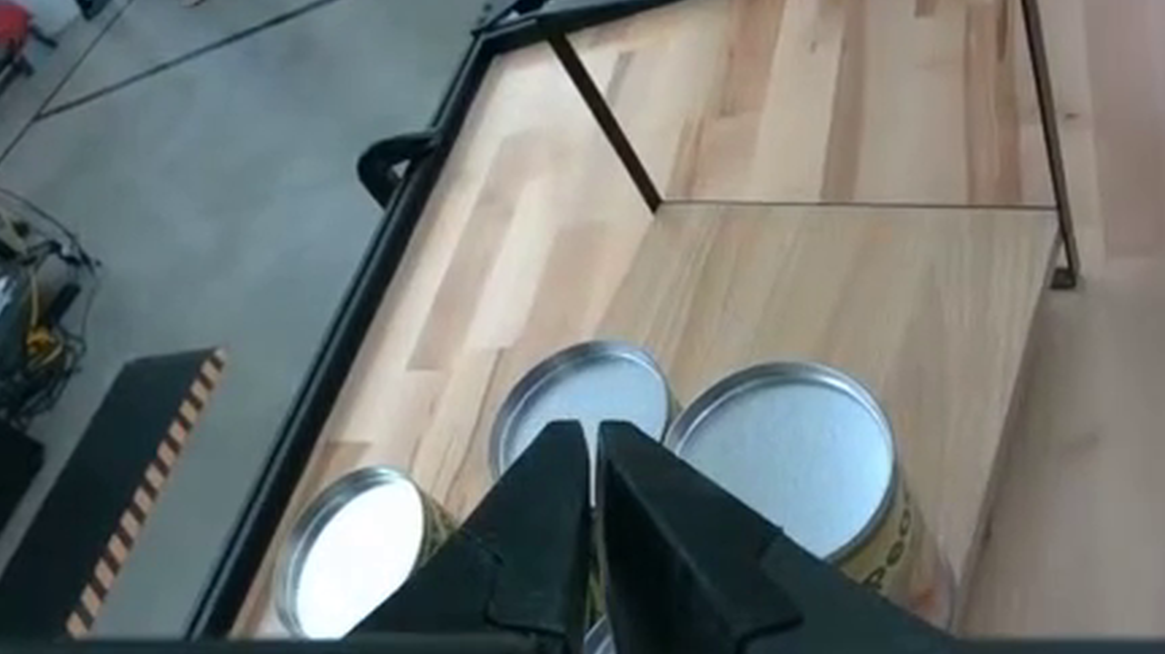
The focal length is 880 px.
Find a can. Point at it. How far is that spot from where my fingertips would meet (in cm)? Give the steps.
Where the fingertips would meet: at (592, 459), depth ≈ 11.0 cm
Can: at (374, 528), depth ≈ 33.5 cm
Ahead = object depth - fingertip depth = 33.5 - 11.0 = 22.5 cm
Right of the fingertips ≈ -6.2 cm
Down from the fingertips ≈ 6.6 cm
Distance = √(ahead² + right² + down²) = √(22.5² + (-6.2)² + 6.6²) = 24.3 cm
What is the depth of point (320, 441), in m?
0.60
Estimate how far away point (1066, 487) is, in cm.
34.3
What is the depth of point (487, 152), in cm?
71.0
